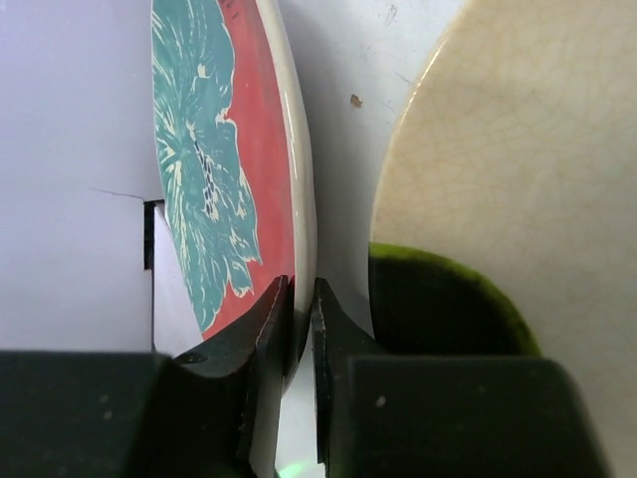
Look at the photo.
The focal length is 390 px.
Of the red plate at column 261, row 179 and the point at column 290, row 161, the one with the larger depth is the red plate at column 261, row 179.
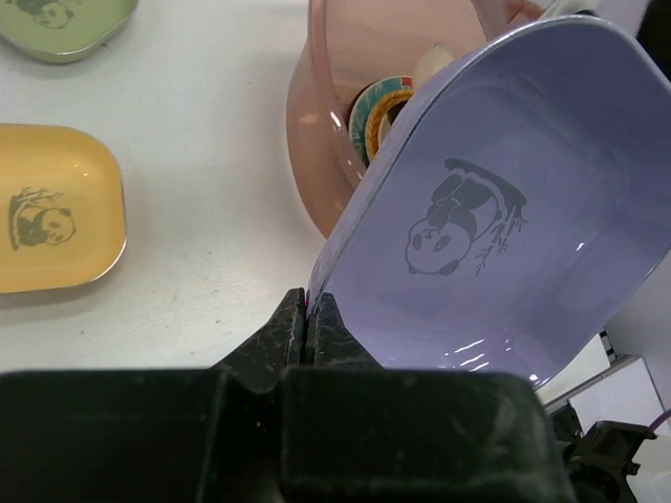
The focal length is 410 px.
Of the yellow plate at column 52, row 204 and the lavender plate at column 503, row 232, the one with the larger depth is the yellow plate.
